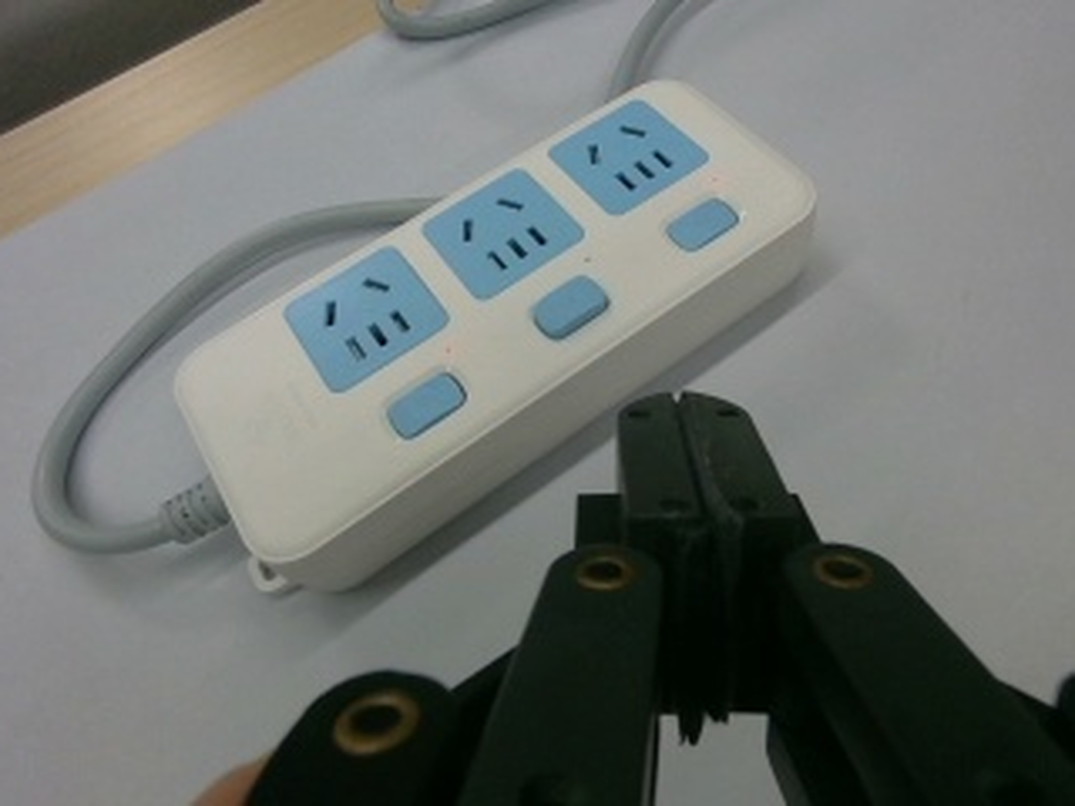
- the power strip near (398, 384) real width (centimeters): 7
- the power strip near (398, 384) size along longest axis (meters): 0.16
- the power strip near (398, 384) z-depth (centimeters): 18
